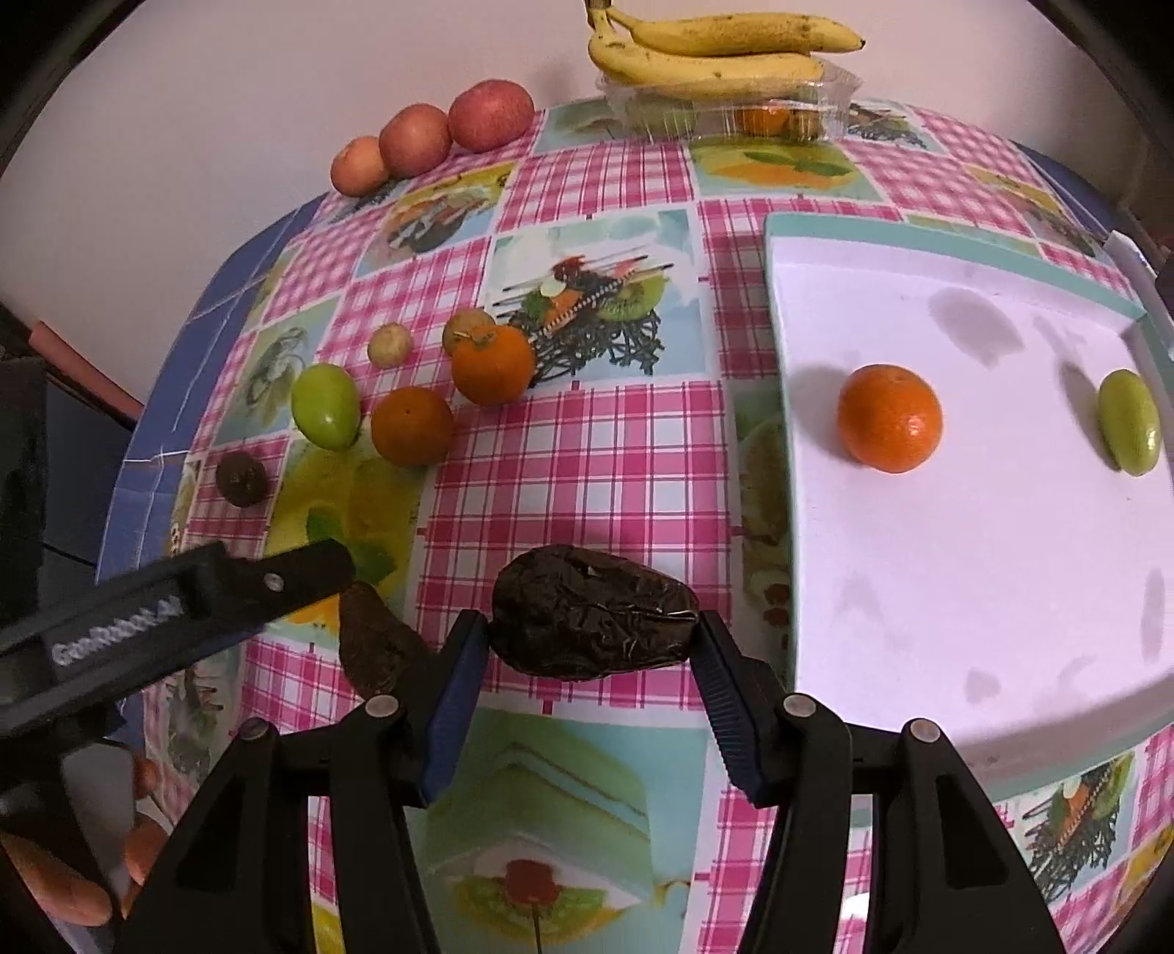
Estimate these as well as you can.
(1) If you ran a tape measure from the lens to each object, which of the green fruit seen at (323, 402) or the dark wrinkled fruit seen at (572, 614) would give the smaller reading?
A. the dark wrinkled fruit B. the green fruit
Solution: A.
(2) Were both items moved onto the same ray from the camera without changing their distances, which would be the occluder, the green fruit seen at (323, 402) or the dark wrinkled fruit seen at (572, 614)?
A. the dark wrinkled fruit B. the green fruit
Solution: A.
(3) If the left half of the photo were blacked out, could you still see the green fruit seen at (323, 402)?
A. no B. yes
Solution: A.
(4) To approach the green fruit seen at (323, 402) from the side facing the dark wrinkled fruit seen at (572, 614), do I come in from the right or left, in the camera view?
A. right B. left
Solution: A.
